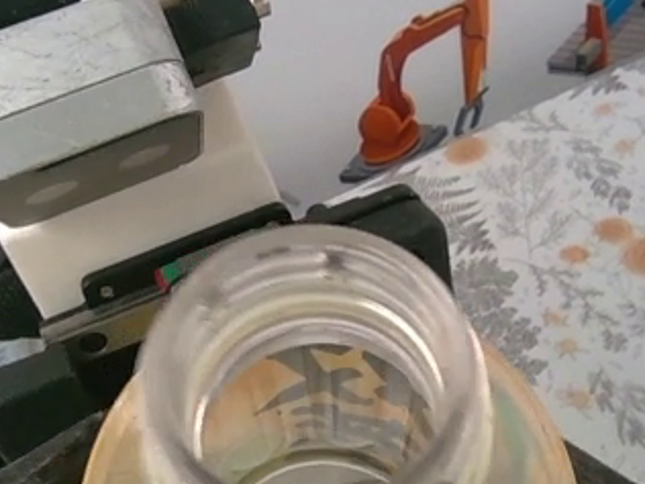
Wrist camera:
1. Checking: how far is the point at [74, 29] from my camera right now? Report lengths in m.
0.136 m
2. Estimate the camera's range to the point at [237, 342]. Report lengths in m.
0.101 m
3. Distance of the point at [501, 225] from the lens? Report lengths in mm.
695 mm
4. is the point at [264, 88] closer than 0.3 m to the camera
no
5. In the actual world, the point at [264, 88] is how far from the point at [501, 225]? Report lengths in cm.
25.7 cm
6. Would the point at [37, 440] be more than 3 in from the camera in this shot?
yes
